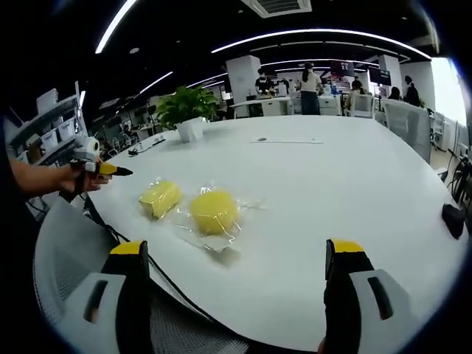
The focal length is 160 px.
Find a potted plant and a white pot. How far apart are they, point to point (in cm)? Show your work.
Potted plant: pixel (182, 110), depth ≈ 73.9 cm
White pot: pixel (190, 129), depth ≈ 81.6 cm
Offset across the image ≈ 8.9 cm
Depth offset = 81.6 - 73.9 = 7.7 cm
Distance = √(offset across the image² + depth offset²) = √(8.9² + 7.7²) = 11.8 cm
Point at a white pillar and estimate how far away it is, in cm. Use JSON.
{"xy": [243, 68], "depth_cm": 468.2}
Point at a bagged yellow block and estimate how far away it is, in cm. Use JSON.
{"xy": [163, 195], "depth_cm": 31.6}
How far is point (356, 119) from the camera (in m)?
0.76
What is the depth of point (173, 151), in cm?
76.8
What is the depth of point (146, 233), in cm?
26.8
